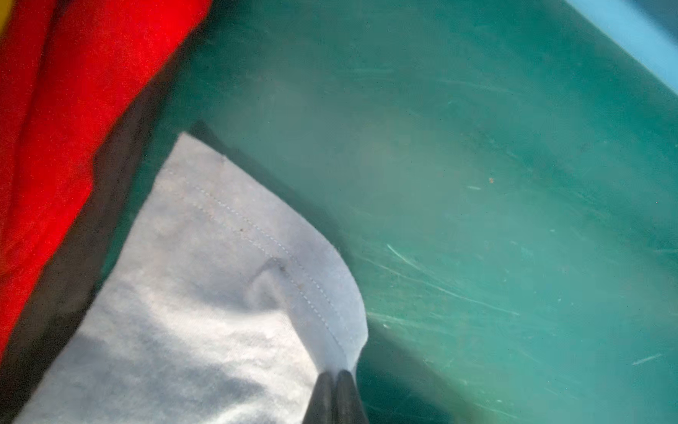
<question>Looking at this photo, what's the depth of the red cloth at (70, 102) (centimetres)? A rough figure will do. Digits only.</question>
<answer>7</answer>
<question>what depth is point (492, 83) at
(Unit: centimetres) A rough figure will do. Digits only.</question>
<answer>13</answer>
<question>Distance from point (452, 378) to point (507, 302) (centimetres)? A rough figure will do. Digits only.</question>
<answer>5</answer>
